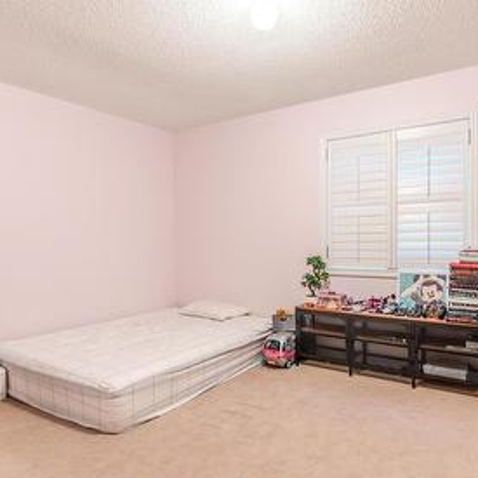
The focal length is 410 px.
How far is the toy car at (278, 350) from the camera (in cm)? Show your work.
Edge pixels: (279, 331), (279, 367)
Real size ≈ 32.0 cm
Apparent size = 367 − 331 = 36 px
Depth = focal length × real size / apparent size = 410 × 32.0 / 36 = 364.4 cm
